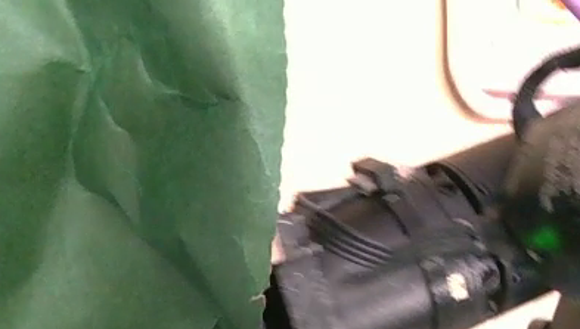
Query: How far is pixel column 111, row 295 to pixel column 322, row 323? I need it in centimetres. Use a full sentence.
Result: As the crow flies, pixel column 111, row 295 to pixel column 322, row 323 is 5.2 centimeters.
Query: How far is pixel column 111, row 295 from me, looking through this camera? I need it in centimetres. Use a full sentence.
Result: The estimated depth of pixel column 111, row 295 from the camera is 14.6 centimeters.
Query: Please report the distance between the lens and pixel column 322, row 323. I need it in centimetres. Tell me briefly.
Result: Pixel column 322, row 323 sits 15.7 centimeters from the camera.
Query: What is the true 3D distance from pixel column 36, row 36 to pixel column 425, row 123? I need it in centimetres. Use a full sentence.
Result: As the crow flies, pixel column 36, row 36 to pixel column 425, row 123 is 27.0 centimeters.
Query: Pixel column 421, row 42 and pixel column 473, row 194: which one is nearer to the camera? Use a full sentence.
Result: Out of pixel column 421, row 42 and pixel column 473, row 194, closest to the camera is pixel column 473, row 194.
Query: which is nearer, pixel column 36, row 36 or pixel column 477, row 96
Use a full sentence.
Result: Depth-wise, of pixel column 36, row 36 and pixel column 477, row 96, the nearer is pixel column 36, row 36.
Query: How far back from the lens is pixel column 425, row 123? I need it in centimetres. Use a full sentence.
Result: From where the picture was taken, pixel column 425, row 123 is about 38.4 centimeters away.
Query: Between pixel column 421, row 42 and pixel column 477, row 96, what's the distance? I need it in centimetres. Use a full sentence.
Result: A string stretched from pixel column 421, row 42 to pixel column 477, row 96 would measure 4.8 centimeters.
